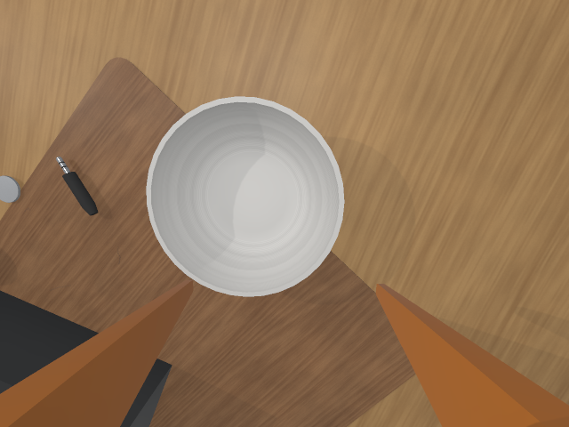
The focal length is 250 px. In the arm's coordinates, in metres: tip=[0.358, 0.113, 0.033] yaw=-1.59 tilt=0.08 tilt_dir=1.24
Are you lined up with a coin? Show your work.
Coin: at (9, 189)
Going straight down, the gripper lands at: (291, 248)
Offset right in the image ≈ -0.221 m
Offset up in the image ≈ 0.035 m
Image right, in the arm's axes = (cos(yaw), sin(yaw)) = (cos(-1.59), sin(-1.59)) = (-0.019, -1.000)
Image up, in the arm's axes = (-sin(yaw), cos(yaw)) = (1.000, -0.019)
Move = offset right * image right + offset up * image up = -0.221 * (-0.019, -1.000) + 0.035 * (1.000, -0.019) = (0.039, 0.220) m
New position = tip + move = (0.358, 0.113) + (0.039, 0.220) = (0.397, 0.333) m
Length of the move = sqrt(0.039^2 + 0.220^2) = 0.223 m
Lined up (within 0.02 m)? 0.223 >= 0.02, so no
